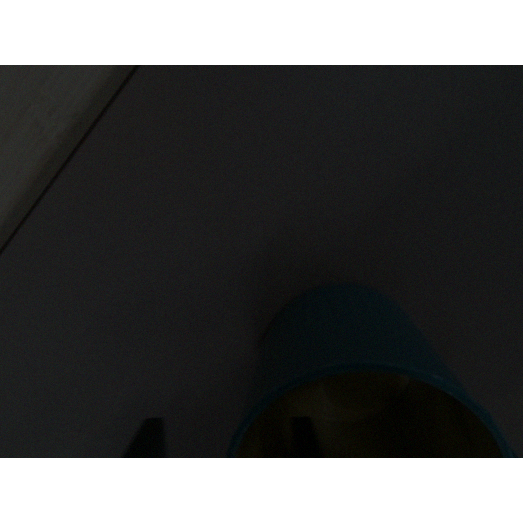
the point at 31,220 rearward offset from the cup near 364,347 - 9.2 cm.
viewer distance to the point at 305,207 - 19.6 cm.
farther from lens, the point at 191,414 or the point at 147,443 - The point at 191,414.
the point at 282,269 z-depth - 20.3 cm.
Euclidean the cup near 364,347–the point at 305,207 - 9.0 cm.
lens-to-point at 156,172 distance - 20.0 cm.
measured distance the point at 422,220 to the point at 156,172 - 12.2 cm.
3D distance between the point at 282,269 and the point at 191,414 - 9.4 cm.
